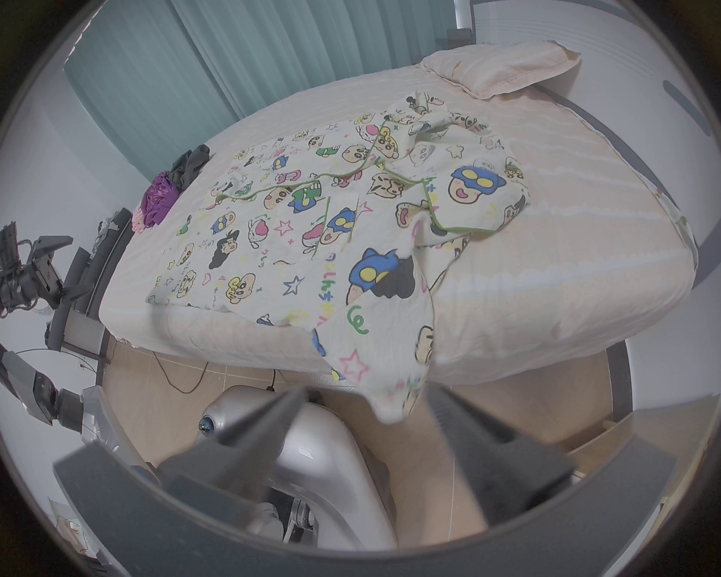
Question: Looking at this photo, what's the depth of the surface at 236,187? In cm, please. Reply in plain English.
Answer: The distance from the camera to the surface at 236,187 is 32.2 centimeters.

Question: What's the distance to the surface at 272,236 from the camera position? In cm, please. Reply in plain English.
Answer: Seen from the camera, the surface at 272,236 lies at a depth of 21.9 centimeters.

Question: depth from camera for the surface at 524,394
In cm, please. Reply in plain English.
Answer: The scene depth at the surface at 524,394 is 38.3 centimeters.

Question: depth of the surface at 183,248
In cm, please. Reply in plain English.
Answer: From the look of it, the surface at 183,248 is 28.3 centimeters from the camera.

